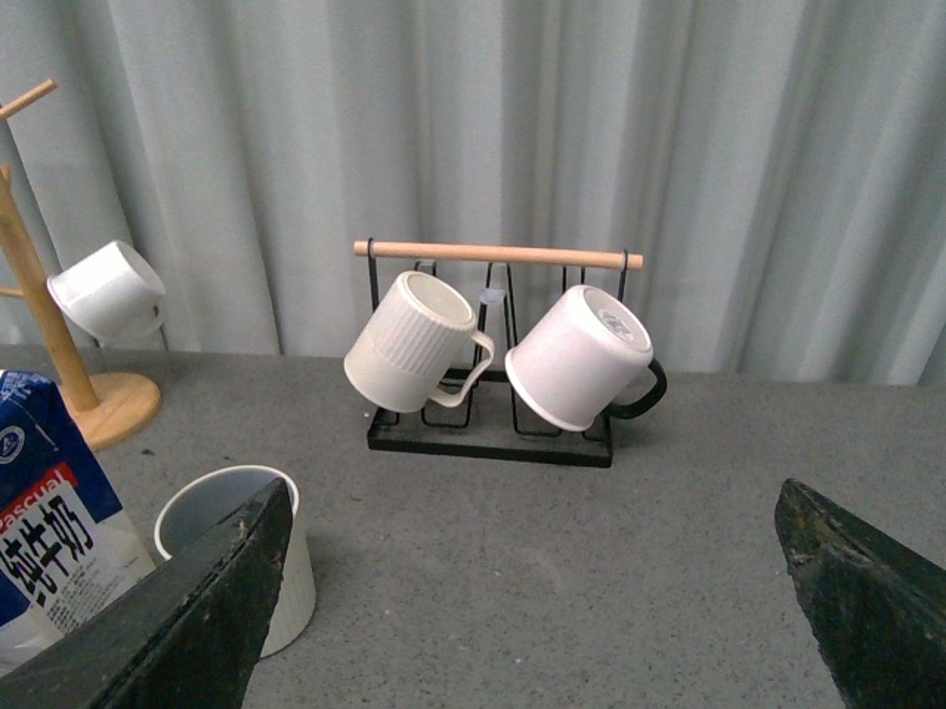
[request] Could you tell me how far to the left or right the milk at [52, 523] is from the fingers? I need it in inches. Answer in JSON. Use signs: + is right.
[reply] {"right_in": -8.3}
[request] Could you tell me how far to the left or right the cup at [291, 596] is from the fingers? I need it in inches. Answer in JSON. Positive means right.
[reply] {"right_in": -4.8}
[request] What vertical jog, in the gripper's own frame, puts the fingertips in line with the cup at [291, 596]? I need it in inches. Answer in JSON. Use signs: + is up.
[reply] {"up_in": -9.4}
